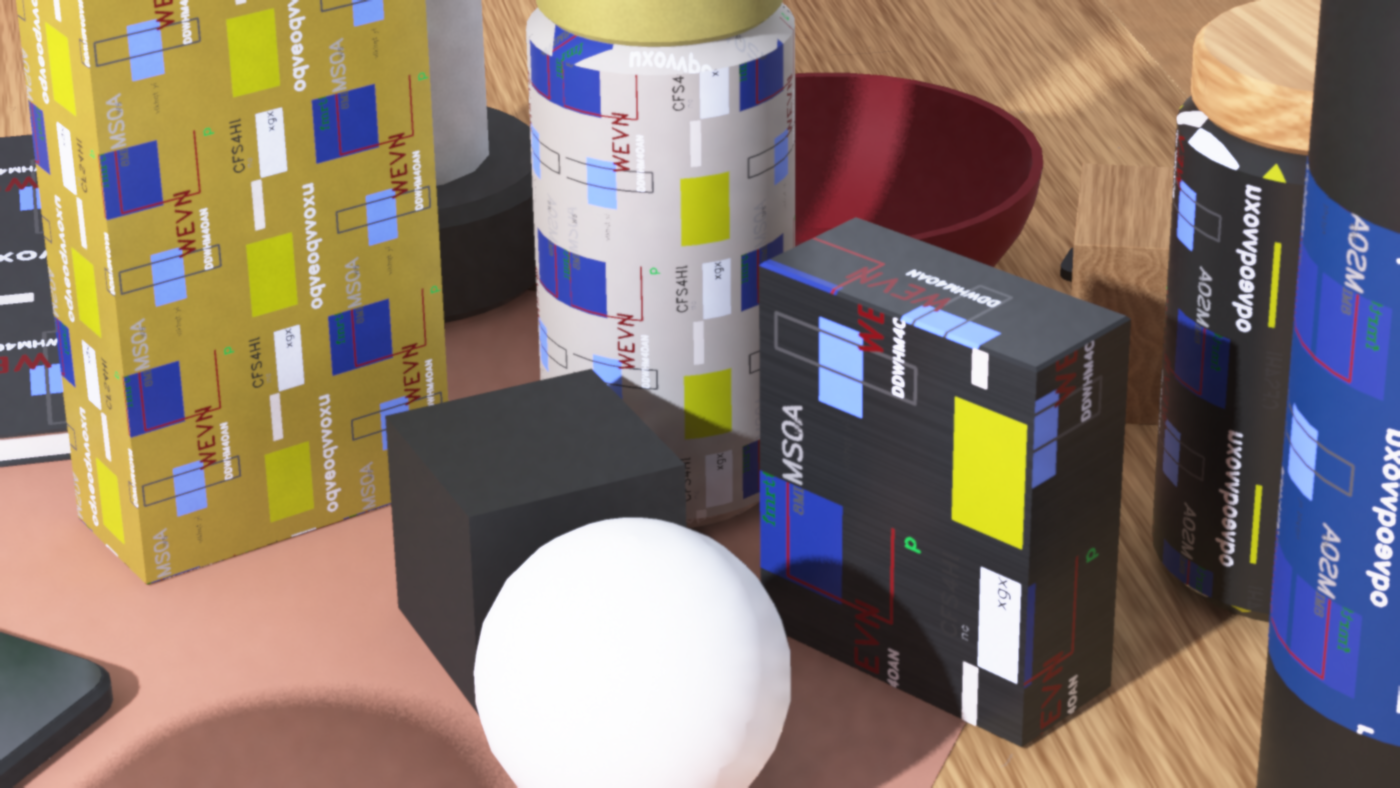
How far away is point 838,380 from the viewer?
71.1 centimetres

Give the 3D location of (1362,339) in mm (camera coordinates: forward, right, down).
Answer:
(612, 126, -10)

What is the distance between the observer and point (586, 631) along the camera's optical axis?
2.133 ft

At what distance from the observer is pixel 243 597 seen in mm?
774

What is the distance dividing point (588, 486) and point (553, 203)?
3.33 inches

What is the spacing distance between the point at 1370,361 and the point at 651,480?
0.582 ft

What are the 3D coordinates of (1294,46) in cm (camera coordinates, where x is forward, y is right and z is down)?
(71.7, 13.2, -7.7)

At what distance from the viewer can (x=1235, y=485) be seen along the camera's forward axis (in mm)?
740

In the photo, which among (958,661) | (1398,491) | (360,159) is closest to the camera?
(1398,491)

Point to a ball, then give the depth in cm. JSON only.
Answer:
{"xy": [633, 663], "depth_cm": 64.7}

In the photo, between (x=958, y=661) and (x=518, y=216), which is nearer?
(x=958, y=661)

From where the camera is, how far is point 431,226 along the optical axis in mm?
785

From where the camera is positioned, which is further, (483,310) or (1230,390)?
(483,310)

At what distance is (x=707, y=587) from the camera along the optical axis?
659mm

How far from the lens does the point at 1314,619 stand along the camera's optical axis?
2.123 feet

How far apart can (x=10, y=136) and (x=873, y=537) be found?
0.391 meters

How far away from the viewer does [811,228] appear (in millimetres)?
943
